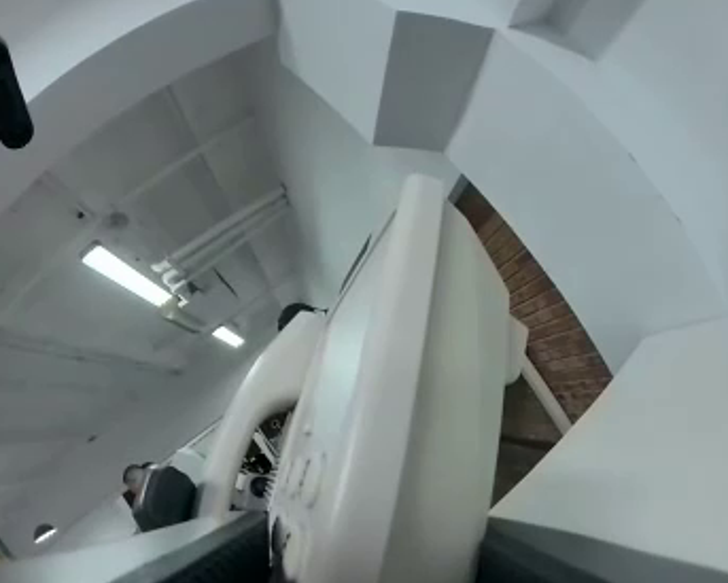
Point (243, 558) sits 0.08 m from the camera.
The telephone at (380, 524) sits 0.06 m from the camera.
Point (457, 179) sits 1.06 m from the camera.
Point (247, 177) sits 2.79 m from the camera.
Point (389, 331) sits 0.09 m from the camera.
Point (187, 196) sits 2.58 m from the camera.
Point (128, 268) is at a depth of 2.27 m.
